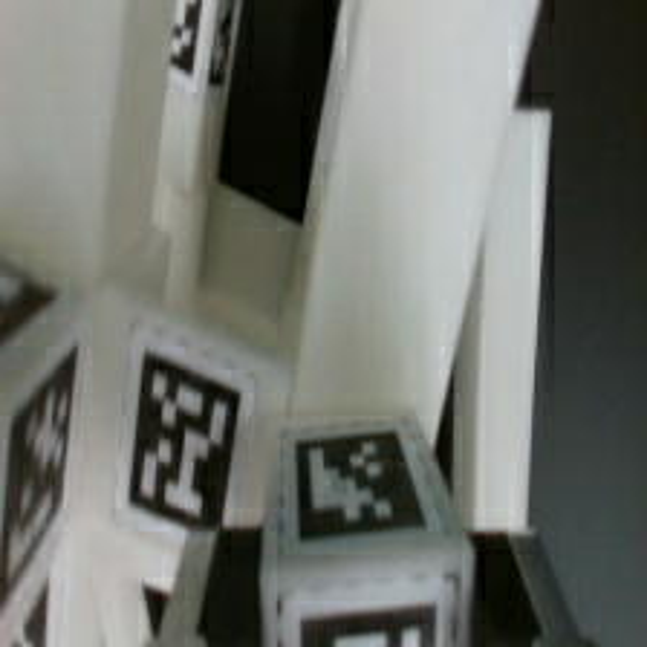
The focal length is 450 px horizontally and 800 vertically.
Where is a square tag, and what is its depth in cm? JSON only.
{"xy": [189, 411], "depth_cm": 9.4}
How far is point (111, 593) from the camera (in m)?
0.111
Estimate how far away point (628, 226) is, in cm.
19.5
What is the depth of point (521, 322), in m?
0.165
